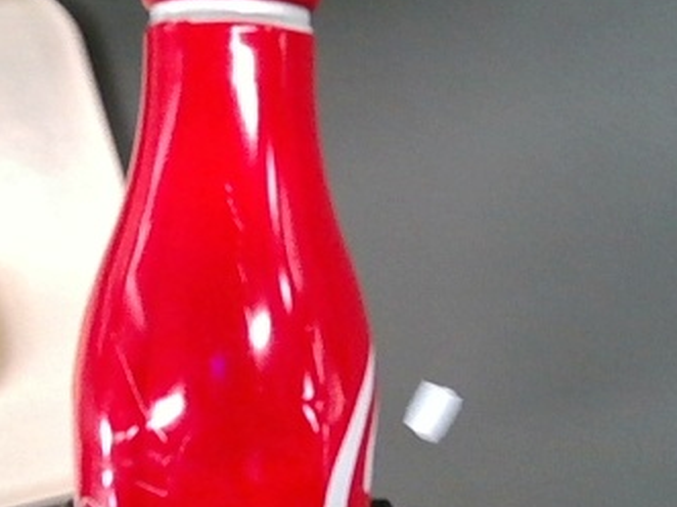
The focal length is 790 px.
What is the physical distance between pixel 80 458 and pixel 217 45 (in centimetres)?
6.7

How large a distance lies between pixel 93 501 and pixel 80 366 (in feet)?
0.069

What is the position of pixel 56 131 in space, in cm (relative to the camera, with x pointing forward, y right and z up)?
(38.4, -14.1, 6.1)

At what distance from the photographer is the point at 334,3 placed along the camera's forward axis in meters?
0.386

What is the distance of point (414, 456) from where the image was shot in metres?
0.433

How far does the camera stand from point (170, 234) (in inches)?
4.42

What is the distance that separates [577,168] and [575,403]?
4.98 inches

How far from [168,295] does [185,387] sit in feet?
0.044

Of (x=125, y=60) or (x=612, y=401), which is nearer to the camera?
(x=125, y=60)

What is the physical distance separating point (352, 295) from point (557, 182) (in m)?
0.311

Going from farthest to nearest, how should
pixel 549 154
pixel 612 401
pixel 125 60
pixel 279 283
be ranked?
pixel 612 401
pixel 549 154
pixel 125 60
pixel 279 283

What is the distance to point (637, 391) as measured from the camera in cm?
43.7

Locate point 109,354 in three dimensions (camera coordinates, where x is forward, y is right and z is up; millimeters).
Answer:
(114, -34, -15)

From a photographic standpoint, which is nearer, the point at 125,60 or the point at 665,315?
the point at 125,60

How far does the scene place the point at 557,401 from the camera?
1.424 ft

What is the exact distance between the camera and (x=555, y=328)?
1.398ft

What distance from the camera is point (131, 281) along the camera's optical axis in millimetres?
114

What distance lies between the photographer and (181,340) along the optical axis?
0.364 feet

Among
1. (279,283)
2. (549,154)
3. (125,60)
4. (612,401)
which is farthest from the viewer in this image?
(612,401)

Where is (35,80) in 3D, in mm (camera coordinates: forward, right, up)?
(379, -150, 86)

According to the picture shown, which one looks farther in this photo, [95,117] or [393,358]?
[393,358]

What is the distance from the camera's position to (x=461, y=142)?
404 mm
